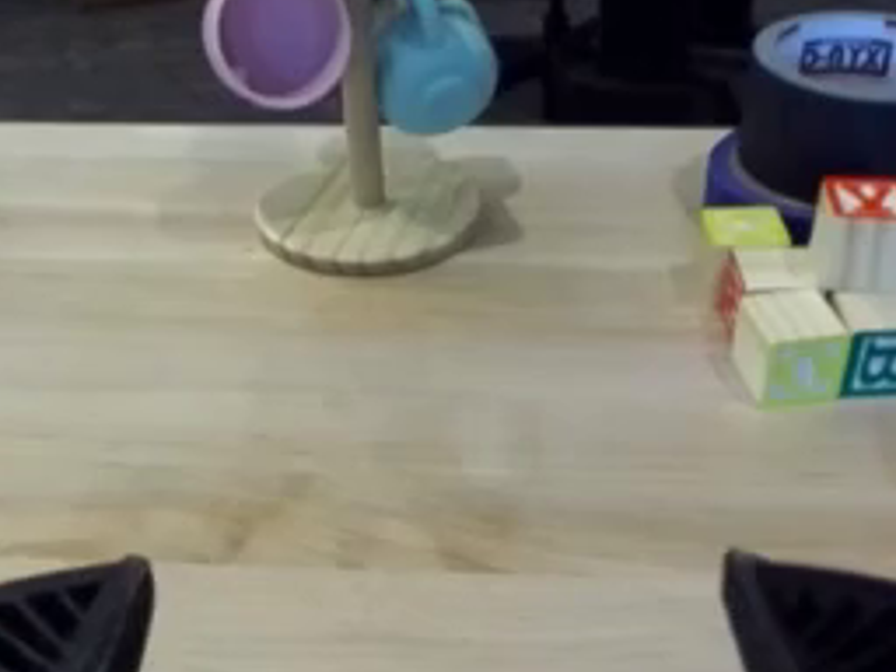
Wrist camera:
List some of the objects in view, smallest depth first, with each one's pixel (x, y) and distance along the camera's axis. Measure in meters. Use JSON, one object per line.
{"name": "wooden alphabet block", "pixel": [789, 348], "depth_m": 0.445}
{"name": "wooden alphabet block", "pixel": [743, 271], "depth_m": 0.474}
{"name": "wooden alphabet block", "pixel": [722, 225], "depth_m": 0.502}

